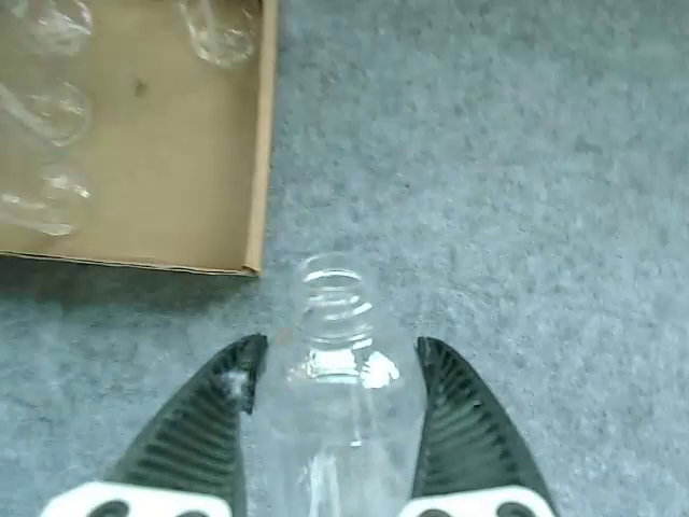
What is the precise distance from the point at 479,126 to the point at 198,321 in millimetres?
186

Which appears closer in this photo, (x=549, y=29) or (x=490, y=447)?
(x=490, y=447)

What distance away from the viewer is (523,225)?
274 mm

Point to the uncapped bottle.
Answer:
(337, 405)

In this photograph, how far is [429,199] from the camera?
0.879 ft

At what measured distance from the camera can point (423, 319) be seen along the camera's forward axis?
26.1 centimetres

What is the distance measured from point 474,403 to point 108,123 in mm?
235

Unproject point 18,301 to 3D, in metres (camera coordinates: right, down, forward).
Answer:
(-0.166, 0.020, 0.238)

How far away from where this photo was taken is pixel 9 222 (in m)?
0.239

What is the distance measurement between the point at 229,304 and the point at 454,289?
0.394 feet

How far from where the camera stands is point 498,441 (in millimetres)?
89

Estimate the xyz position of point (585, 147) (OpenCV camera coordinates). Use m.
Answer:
(0.133, -0.065, 0.283)

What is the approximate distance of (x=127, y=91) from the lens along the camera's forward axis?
0.828 feet

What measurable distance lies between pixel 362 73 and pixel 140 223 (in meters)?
0.143

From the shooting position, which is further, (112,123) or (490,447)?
(112,123)

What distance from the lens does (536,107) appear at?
0.281 m

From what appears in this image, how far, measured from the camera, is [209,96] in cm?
25.7

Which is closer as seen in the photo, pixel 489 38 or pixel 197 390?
pixel 197 390
